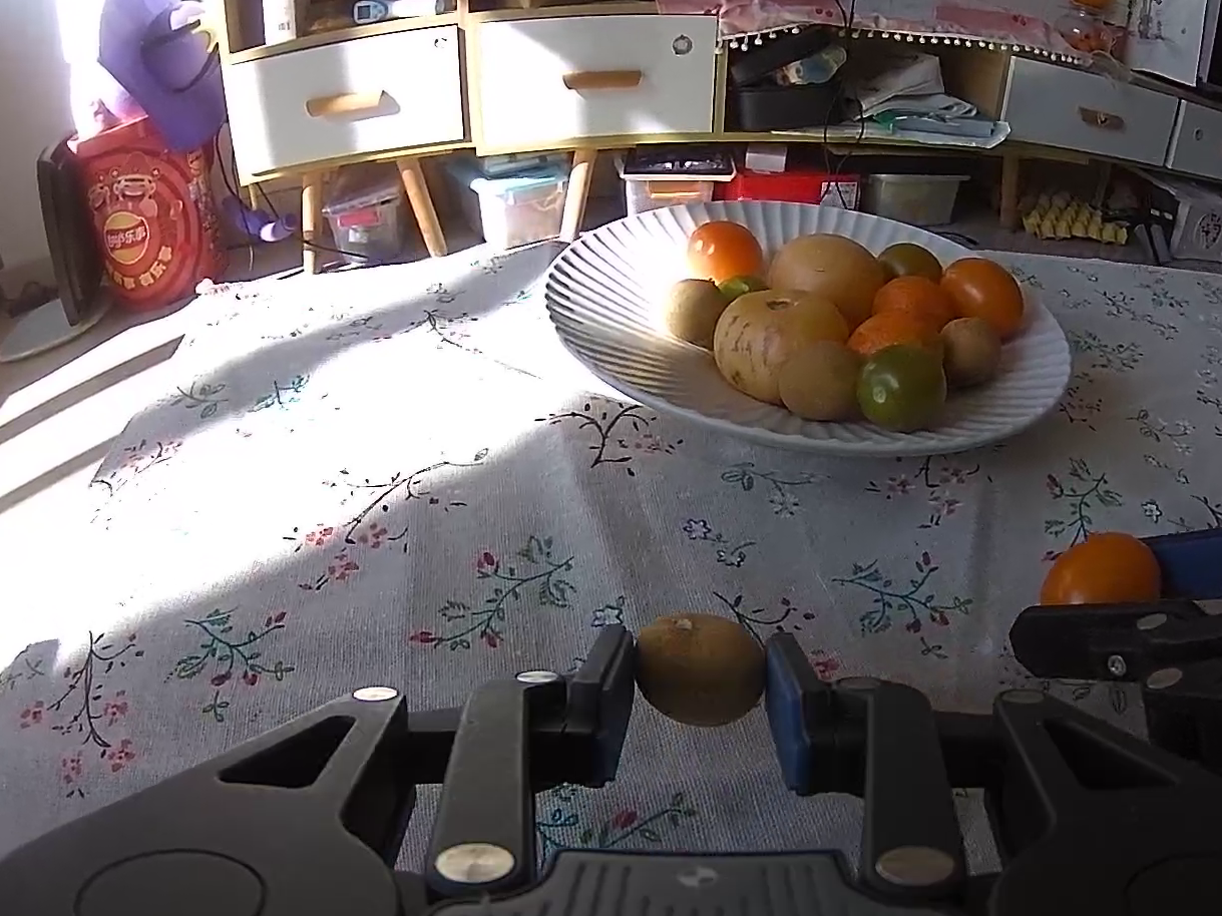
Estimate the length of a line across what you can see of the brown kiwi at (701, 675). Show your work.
Actual span ≈ 2.3 cm
Endpoints: (701, 612), (701, 727)
Span in the image = 727 - 612 = 115 px
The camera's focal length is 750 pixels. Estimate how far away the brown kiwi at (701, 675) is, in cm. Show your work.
Depth = focal length · actual span / span in the image = 750 · 2.3 / 115 = 15.0 cm
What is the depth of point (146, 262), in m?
0.976
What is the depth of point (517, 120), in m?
1.015
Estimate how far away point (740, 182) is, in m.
1.169
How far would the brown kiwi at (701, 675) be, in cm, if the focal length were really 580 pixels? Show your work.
Depth = focal length · actual span / span in the image = 580 · 2.3 / 115 = 11.6 cm
